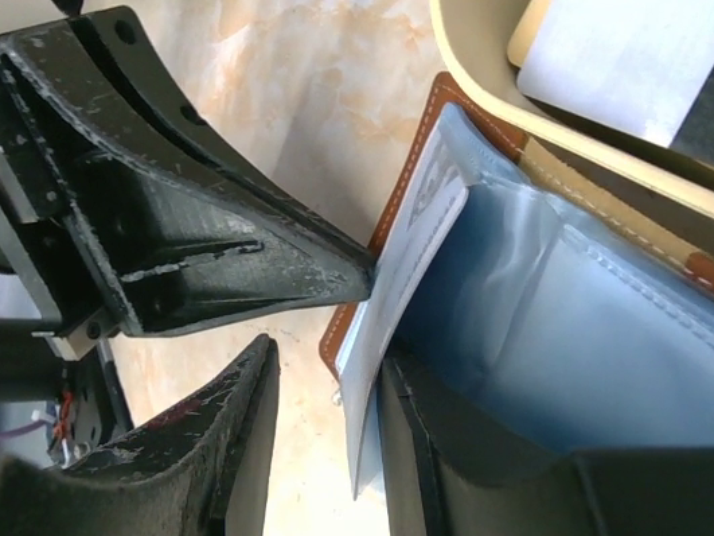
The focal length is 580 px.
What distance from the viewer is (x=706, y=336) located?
0.308 ft

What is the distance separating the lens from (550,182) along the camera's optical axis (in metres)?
0.118

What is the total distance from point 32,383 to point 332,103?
0.329 m

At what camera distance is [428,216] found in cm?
13.1

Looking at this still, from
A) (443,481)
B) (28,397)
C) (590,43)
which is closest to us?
(443,481)

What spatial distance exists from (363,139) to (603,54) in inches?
4.13

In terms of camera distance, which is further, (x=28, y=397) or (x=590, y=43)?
(x=28, y=397)

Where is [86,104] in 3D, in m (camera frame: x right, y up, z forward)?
(-0.075, 0.045, 0.158)

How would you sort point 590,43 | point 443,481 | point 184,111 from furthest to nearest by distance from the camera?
point 184,111
point 590,43
point 443,481

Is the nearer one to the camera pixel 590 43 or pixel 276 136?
pixel 590 43

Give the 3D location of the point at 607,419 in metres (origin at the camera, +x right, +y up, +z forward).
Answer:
(0.045, -0.027, 0.105)

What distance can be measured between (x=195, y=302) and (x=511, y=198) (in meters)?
0.118

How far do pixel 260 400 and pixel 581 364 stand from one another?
0.061 metres

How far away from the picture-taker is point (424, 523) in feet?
0.245

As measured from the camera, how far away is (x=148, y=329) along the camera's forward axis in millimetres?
192

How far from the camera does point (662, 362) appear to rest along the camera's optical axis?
3.88 inches

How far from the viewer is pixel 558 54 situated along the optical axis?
11.0cm

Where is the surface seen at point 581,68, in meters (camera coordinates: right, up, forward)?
(0.041, 0.036, 0.106)

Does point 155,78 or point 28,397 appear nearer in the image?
point 155,78

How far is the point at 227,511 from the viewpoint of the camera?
3.17 inches

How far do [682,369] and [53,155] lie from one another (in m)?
0.165

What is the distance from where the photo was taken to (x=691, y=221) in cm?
11.4

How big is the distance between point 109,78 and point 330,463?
0.475ft
